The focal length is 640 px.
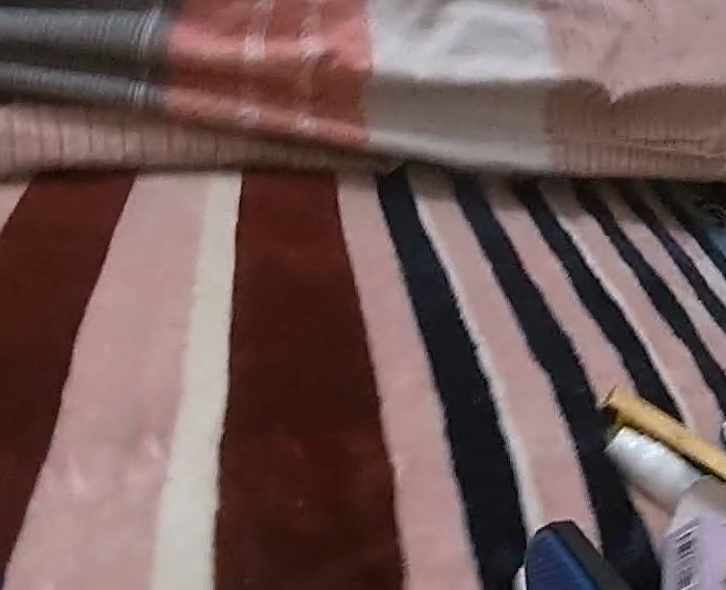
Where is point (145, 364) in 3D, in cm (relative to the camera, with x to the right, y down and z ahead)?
(-10.4, 3.3, 29.2)

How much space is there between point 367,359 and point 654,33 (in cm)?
46.2

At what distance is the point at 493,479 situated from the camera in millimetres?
288

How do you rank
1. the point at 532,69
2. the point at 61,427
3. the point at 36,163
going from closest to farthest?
the point at 61,427 < the point at 36,163 < the point at 532,69

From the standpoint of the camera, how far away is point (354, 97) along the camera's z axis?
1.560 feet

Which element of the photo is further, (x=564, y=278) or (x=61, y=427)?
(x=564, y=278)

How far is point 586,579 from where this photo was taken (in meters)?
0.09

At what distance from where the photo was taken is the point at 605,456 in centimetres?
31.8

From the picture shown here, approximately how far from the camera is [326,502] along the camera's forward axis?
25.4cm

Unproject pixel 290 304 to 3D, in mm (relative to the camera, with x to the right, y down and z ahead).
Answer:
(-41, 6, 358)

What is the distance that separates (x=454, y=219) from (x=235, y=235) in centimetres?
18.1

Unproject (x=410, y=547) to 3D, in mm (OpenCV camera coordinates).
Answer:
(22, 102, 246)

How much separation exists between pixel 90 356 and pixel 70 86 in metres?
0.23

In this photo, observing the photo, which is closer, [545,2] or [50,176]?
[50,176]

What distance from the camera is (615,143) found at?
54.0cm

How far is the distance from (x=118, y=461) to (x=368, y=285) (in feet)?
0.65

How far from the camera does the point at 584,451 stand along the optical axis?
31.8 cm

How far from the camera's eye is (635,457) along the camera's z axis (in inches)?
12.11

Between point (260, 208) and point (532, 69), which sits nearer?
point (260, 208)

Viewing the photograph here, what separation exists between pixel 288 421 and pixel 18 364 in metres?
0.13

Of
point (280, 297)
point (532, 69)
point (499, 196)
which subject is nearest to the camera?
point (280, 297)

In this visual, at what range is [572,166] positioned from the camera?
540mm

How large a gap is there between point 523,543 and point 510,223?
30.9 cm
